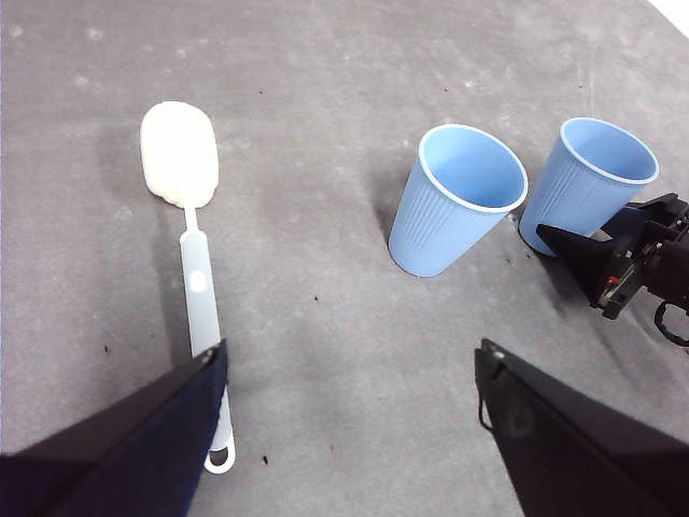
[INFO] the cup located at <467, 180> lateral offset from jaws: Right 9.3 centimeters.
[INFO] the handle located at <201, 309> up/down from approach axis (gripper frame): Down 7.4 centimeters.
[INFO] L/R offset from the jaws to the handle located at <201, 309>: Left 10.1 centimeters.
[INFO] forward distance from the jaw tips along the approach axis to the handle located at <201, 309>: 17.9 centimeters.
